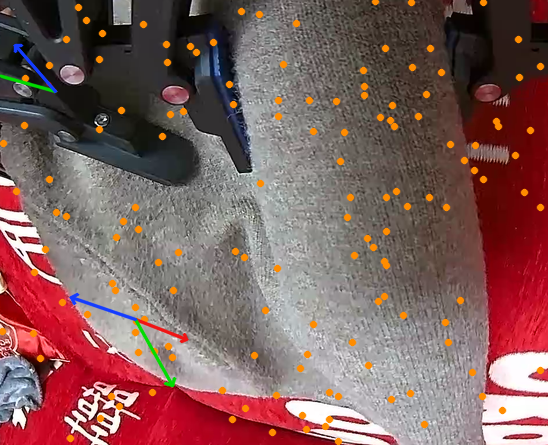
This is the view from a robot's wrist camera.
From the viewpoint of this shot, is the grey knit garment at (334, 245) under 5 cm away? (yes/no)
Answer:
No
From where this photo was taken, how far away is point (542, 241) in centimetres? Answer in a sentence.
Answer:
Point (542, 241) is at a depth of 15.2 cm.
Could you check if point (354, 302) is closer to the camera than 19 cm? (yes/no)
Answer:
Yes
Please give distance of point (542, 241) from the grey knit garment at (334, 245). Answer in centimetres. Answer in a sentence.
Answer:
Measured in 3D, the distance from point (542, 241) to the grey knit garment at (334, 245) is 14.4 cm.
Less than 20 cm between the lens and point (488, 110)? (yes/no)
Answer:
Yes
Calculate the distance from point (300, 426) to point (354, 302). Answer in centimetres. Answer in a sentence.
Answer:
Measured in 3D, the distance from point (300, 426) to point (354, 302) is 39.9 cm.
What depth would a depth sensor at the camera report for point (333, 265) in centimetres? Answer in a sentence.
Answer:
The camera sees point (333, 265) at a depth of 8.7 cm.
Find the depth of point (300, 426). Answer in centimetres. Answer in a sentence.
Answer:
The photo places point (300, 426) at a depth of 40.6 cm.
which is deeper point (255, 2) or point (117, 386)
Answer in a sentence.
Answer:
As for point (255, 2) and point (117, 386), the farther away is point (117, 386).
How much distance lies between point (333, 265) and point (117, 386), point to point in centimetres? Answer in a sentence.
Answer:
Point (117, 386) lies at a distance from point (333, 265) of about 68.8 cm.
